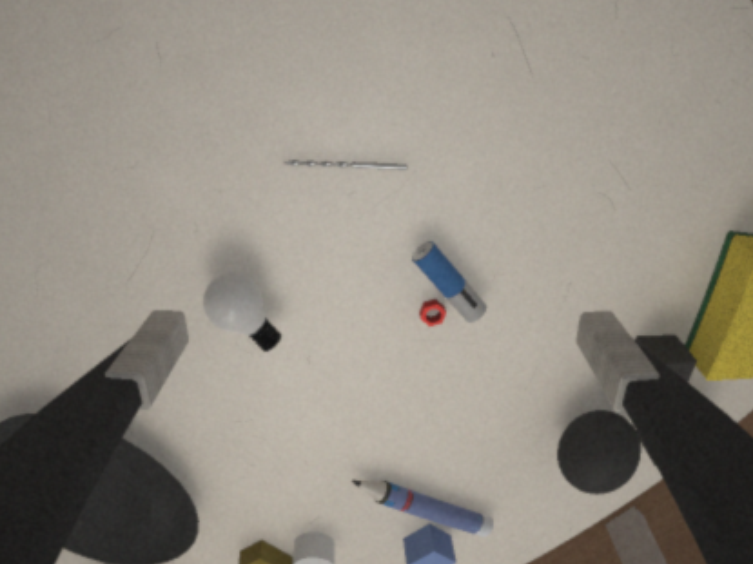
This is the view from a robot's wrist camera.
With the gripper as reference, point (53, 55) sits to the left.
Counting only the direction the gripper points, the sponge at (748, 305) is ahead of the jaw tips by 13.8 centimetres.
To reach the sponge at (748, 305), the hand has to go right.
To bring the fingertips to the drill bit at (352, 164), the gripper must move 1.4 centimetres left, 0.8 centimetres up and 14.8 centimetres forward.
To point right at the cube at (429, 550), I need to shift 3.6 centimetres right and 27.6 centimetres down.
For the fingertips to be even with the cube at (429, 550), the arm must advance 15.3 centimetres.
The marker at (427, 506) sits 28.4 centimetres from the gripper's fingertips.
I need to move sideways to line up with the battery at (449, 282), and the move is 3.4 centimetres right.
